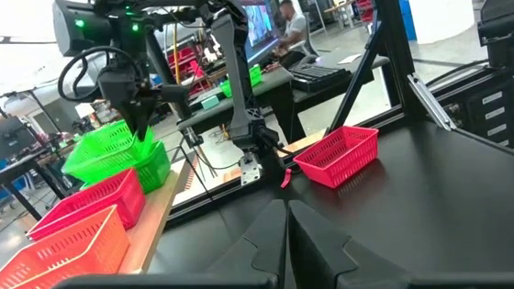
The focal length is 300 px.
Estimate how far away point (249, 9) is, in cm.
100.9
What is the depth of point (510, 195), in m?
0.399
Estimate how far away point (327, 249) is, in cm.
6.8
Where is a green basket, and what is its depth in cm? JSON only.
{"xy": [125, 150], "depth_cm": 51.3}
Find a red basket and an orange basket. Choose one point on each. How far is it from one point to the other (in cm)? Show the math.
Red basket: at (343, 161), depth ≈ 56.9 cm
Orange basket: at (19, 286), depth ≈ 31.7 cm
Gap in the image plane ≈ 44.0 cm
Depth gap = 56.9 - 31.7 = 25.2 cm
Distance = √(gap in the image plane² + depth gap²) = √(44.0² + 25.2²) = 50.7 cm
